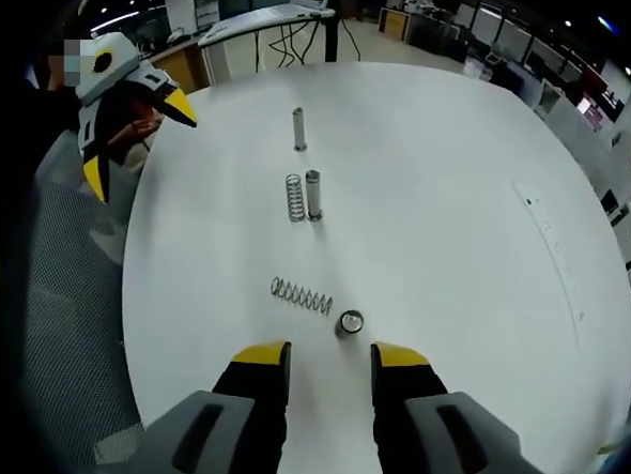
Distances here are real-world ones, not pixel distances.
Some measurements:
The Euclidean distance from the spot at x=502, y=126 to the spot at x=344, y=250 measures 502 mm.
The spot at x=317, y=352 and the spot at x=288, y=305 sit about 47 mm from each other.
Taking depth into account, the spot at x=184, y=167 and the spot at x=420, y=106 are 411 mm apart.
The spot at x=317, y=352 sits 167 mm from the camera.
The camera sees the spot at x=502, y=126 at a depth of 343 mm.
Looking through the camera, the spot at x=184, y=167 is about 274 mm away.
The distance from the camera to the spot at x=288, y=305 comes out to 186 mm.
